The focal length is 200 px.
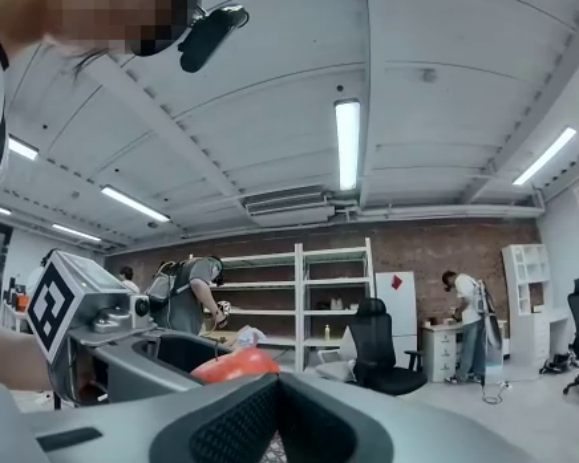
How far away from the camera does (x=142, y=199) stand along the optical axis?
111.88 inches

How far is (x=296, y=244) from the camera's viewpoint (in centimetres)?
272.3

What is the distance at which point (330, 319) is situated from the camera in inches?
108.24

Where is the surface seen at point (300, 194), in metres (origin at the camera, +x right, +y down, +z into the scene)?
(0.152, -0.503, 2.739)

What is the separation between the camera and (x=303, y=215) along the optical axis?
3031 millimetres

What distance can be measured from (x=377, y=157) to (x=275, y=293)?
2385 millimetres

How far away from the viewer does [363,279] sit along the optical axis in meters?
2.348

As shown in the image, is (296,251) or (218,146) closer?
(218,146)

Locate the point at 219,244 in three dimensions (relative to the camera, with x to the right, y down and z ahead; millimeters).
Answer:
(-1322, 229, 3690)

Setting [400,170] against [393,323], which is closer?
[393,323]

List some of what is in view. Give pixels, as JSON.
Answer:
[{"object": "apple", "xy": [234, 364]}]

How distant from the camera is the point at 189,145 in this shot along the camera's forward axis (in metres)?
1.928

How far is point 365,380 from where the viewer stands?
127.5cm

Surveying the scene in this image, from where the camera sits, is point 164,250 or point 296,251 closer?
point 296,251

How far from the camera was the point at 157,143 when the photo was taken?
1.913 meters

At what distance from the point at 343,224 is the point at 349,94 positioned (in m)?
2.014

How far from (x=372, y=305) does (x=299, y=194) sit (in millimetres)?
1683

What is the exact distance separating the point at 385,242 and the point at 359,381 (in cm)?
219.6
